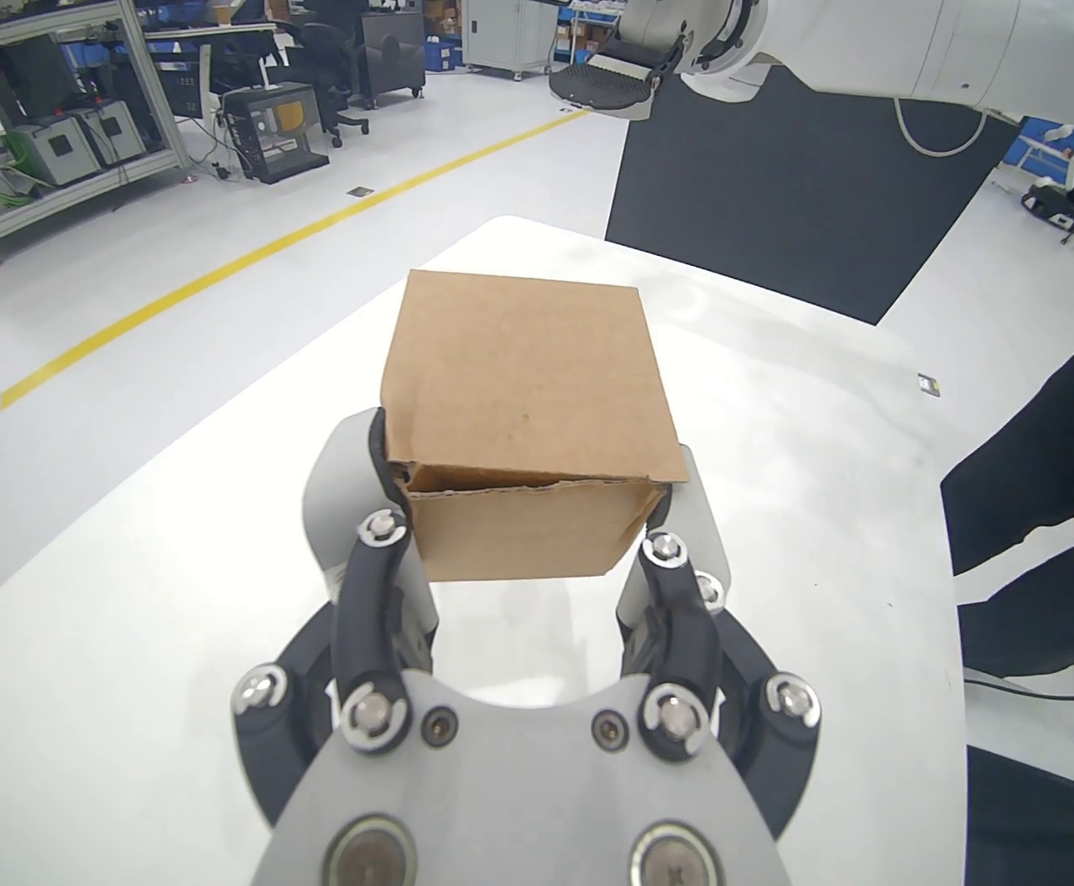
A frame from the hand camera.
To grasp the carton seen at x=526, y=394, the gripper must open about three inches.
